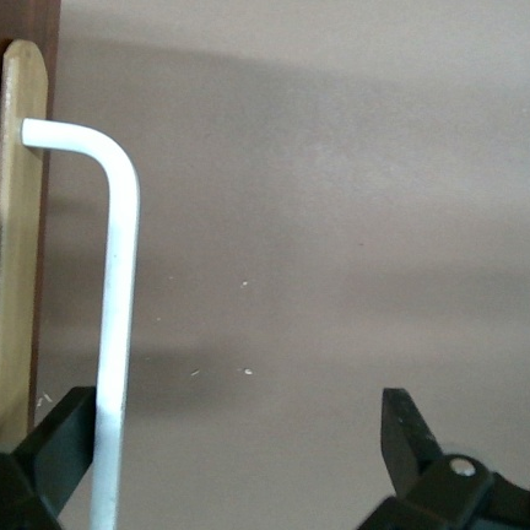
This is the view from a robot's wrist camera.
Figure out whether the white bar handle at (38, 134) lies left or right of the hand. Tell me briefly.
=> From what I can see, left.
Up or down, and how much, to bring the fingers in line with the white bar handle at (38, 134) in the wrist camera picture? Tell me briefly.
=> 0.094 m up.
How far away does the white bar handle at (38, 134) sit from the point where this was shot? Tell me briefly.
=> Close to 0.130 m.
